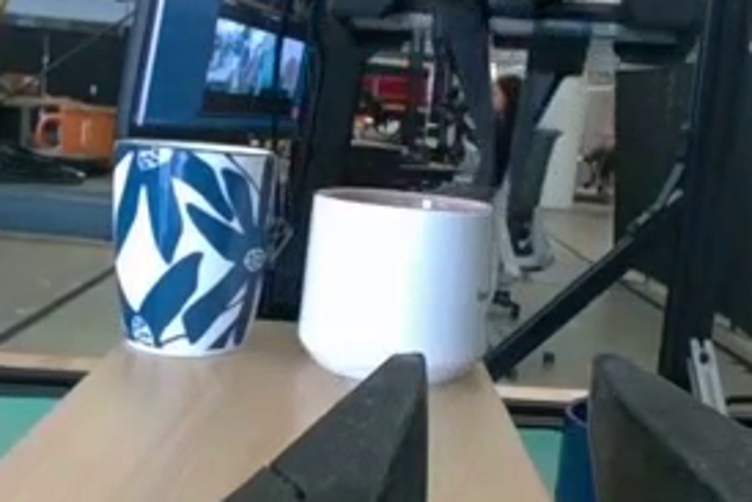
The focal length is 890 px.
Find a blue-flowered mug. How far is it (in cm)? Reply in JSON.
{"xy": [193, 187], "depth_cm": 43.4}
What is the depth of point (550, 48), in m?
0.44
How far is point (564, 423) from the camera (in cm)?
76.6
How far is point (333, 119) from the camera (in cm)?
67.6
